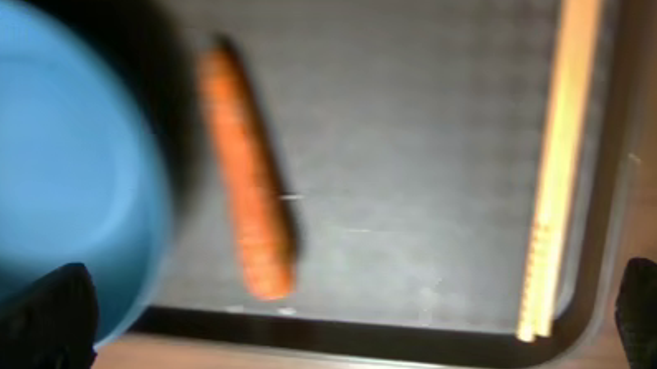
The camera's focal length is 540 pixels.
Q: Tell me whether the carrot located at 258,215 sits left of the fingers.
A: Yes
Q: How far forward, along the gripper's axis, is the carrot located at 258,215 from the tips of the jaws? Give it in centimeters. No need to be exact. Leave out the unit.
A: 15
